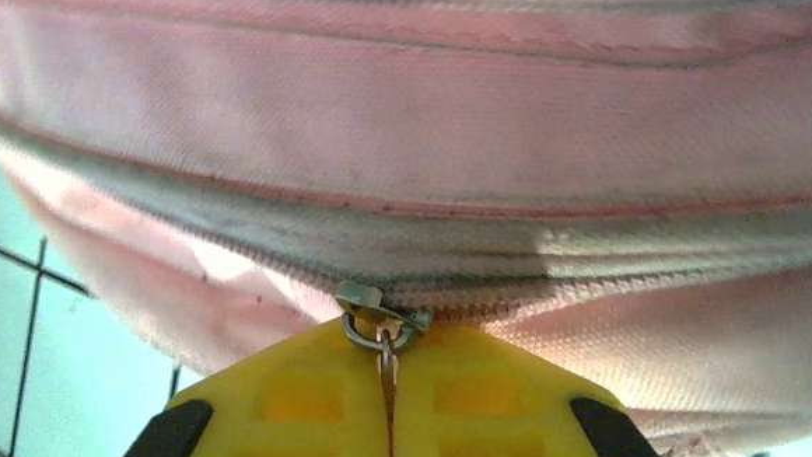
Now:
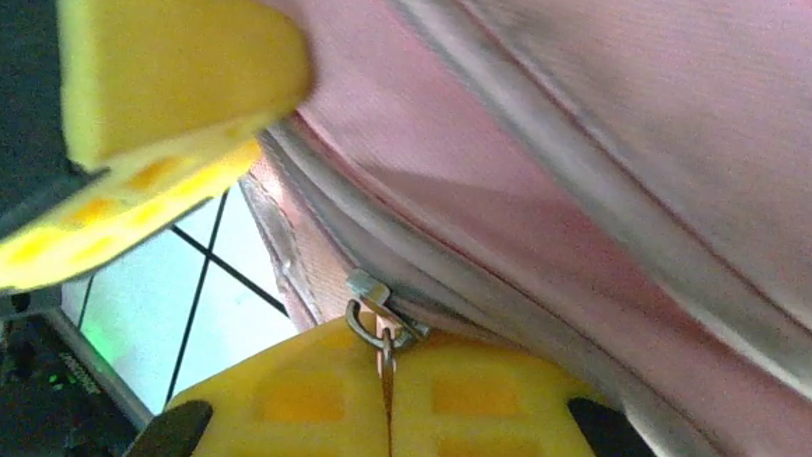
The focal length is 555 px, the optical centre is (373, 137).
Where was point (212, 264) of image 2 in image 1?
[44, 279]
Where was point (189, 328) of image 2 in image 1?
[29, 350]
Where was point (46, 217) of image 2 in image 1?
out of view
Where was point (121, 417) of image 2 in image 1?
out of view
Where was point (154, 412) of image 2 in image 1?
[0, 448]
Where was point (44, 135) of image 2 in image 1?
out of view
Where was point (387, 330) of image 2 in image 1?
moved
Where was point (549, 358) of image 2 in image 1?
moved
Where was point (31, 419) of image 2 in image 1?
out of view
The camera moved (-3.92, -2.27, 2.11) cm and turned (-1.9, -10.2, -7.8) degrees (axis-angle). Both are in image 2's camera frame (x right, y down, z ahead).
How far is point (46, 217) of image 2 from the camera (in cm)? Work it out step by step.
Same point in image 1: out of view, so can't triangulate
Depth by eye ~ 7.7 cm
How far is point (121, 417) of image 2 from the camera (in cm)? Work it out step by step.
Same point in image 1: out of view, so can't triangulate
Depth by eye ~ 31.0 cm
